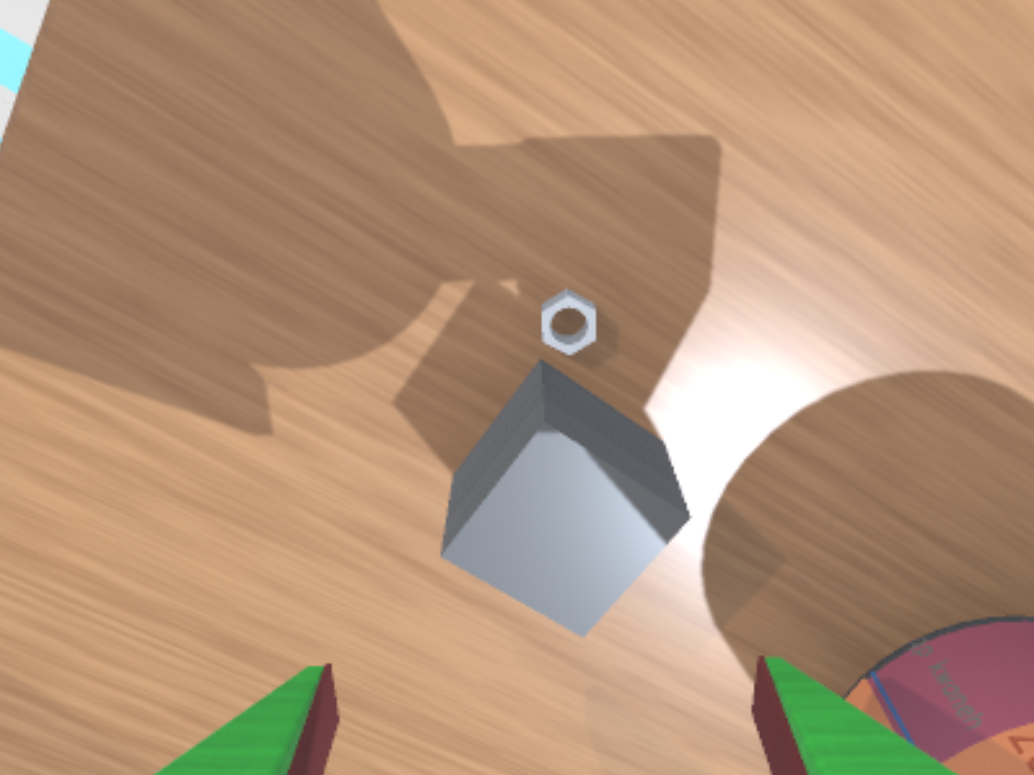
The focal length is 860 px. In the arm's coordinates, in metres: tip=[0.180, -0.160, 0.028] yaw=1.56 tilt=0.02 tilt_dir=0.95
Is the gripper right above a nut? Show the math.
Nut: pixel (571, 340)
Where the gripper would land: (543, 608)
Offset right in the picture ≈ 0.007 m
Offset up in the picture ≈ 0.039 m
Picture right, in the arm's axes = (cos(yaw), sin(yaw)) = (cos(1.56), sin(1.56)) = (0.011, 1.000)
Picture up, in the arm's axes = (-sin(yaw), cos(yaw)) = (-1.000, 0.011)
Move = offset right × picture right + offset up × picture up = 0.007 × (0.011, 1.000) + 0.039 × (-1.000, 0.011) = (-0.039, 0.007) m
New position = tip + move = (0.180, -0.160) + (-0.039, 0.007) = (0.141, -0.153) m
Length of the move = √((-0.039)² + 0.007²) = 0.040 m
Lined up (within 0.02 m)? 0.040 ≥ 0.02, so no
